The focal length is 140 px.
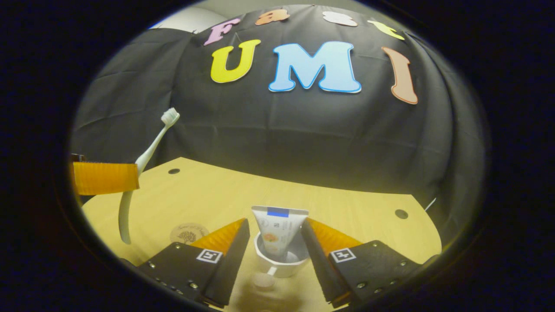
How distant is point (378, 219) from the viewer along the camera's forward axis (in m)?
0.246

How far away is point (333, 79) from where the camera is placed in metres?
0.368

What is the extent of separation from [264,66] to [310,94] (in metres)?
0.254

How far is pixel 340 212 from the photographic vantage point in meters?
0.293

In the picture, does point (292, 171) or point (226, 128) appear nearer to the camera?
point (292, 171)

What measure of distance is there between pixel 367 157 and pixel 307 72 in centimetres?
39.8

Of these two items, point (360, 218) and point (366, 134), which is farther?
point (366, 134)

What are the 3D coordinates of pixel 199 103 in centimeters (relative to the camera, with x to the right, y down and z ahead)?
(-42.4, -34.6, 60.5)

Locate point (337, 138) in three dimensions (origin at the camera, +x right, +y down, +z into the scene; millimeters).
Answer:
(195, -78, 422)

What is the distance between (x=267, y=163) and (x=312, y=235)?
0.444m

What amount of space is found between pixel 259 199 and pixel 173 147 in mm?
804

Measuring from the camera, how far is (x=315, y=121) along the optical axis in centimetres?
43.5

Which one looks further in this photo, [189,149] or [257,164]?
[189,149]

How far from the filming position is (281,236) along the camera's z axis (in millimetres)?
124

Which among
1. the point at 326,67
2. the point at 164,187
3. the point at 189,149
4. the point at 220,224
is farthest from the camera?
the point at 189,149

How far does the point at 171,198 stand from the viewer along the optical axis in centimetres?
28.4

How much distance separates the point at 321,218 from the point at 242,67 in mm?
708

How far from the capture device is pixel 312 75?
1.290 feet

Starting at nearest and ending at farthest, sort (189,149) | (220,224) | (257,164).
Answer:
(220,224)
(257,164)
(189,149)

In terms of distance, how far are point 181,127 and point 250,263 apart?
88.5cm

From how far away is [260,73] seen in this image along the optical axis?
0.465 metres

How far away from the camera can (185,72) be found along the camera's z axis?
0.602 metres

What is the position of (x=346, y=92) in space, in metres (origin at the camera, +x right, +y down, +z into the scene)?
(0.224, -0.251, 0.367)
